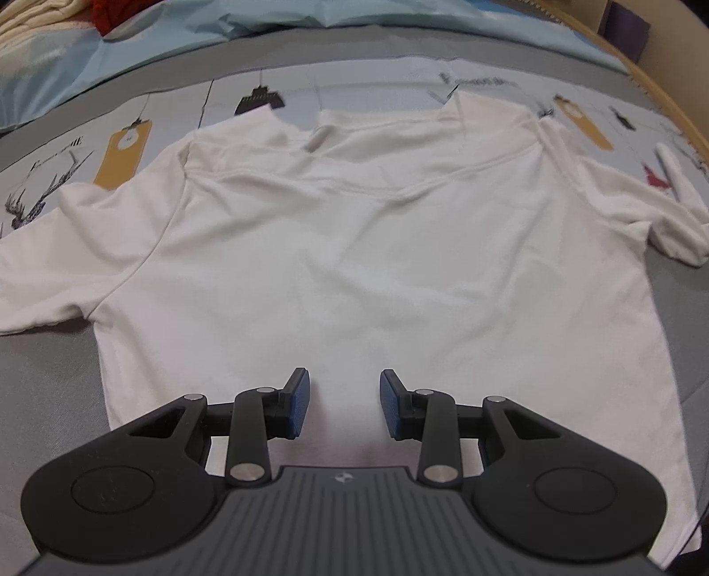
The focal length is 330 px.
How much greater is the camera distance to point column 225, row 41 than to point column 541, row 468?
roughly 36.8 centimeters
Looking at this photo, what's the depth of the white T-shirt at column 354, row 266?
roughly 21.9 centimeters
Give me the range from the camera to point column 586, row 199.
roughly 27.2 centimeters
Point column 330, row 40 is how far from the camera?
roughly 40.7 centimeters
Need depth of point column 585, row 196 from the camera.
roughly 27.4 centimeters
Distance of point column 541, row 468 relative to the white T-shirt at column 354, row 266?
roughly 17.8 centimeters
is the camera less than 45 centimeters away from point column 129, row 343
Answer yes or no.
yes
